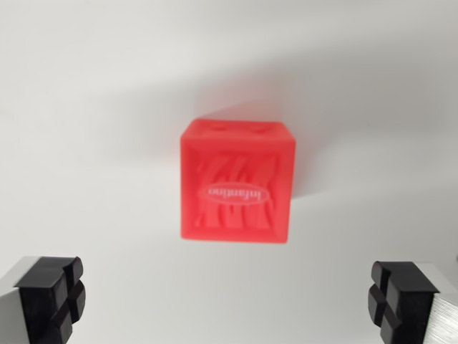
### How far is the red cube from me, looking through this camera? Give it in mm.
172 mm

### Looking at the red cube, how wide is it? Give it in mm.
53 mm

